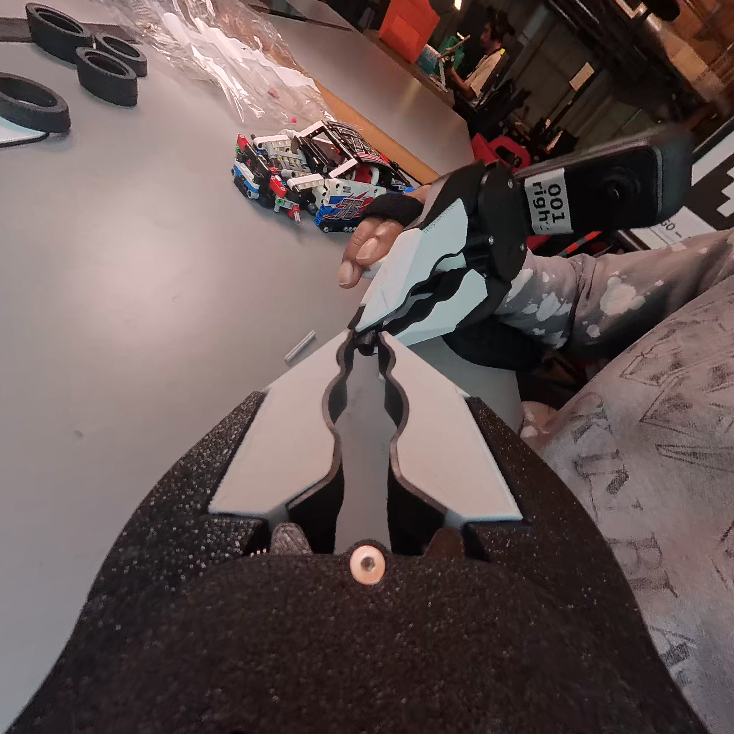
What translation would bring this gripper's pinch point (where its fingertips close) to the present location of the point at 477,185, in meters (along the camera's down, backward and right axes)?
(-0.096, -0.035, 0.067)

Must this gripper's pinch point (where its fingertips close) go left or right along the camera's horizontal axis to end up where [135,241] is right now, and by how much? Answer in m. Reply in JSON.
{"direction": "left", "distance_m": 0.163}

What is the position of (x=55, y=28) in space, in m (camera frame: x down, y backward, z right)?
(-0.296, -0.269, -0.272)

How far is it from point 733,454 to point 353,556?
9.80 inches

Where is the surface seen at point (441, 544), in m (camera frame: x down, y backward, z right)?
(0.033, -0.058, 0.014)

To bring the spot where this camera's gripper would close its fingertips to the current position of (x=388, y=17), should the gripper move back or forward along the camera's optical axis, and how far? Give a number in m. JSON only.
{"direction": "forward", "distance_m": 1.830}

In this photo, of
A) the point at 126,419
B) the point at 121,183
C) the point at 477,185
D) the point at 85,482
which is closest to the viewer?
the point at 85,482

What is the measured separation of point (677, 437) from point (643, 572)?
88 mm

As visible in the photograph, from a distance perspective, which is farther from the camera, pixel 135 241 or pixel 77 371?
pixel 135 241

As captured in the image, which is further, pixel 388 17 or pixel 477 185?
pixel 388 17

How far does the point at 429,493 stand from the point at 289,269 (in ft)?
0.85

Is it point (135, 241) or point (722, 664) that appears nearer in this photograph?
point (722, 664)

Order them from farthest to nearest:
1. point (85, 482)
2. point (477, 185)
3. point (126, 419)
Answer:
point (477, 185) > point (126, 419) > point (85, 482)

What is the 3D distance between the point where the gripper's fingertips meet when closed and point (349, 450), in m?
0.09

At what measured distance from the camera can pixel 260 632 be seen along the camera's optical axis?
0.04 m

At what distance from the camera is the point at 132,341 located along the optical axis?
0.584ft

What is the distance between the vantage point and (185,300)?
210 mm

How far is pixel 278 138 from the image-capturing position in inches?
12.66

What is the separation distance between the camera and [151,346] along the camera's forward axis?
182mm

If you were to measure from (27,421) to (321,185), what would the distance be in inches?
11.86

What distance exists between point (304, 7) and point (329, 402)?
1.40m

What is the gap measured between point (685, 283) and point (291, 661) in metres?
0.41

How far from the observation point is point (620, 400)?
246mm

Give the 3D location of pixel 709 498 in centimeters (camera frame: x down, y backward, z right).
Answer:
(7.6, -17.7, 19.7)

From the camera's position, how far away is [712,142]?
0.49m

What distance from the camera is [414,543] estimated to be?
0.19 m

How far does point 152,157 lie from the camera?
10.74 inches
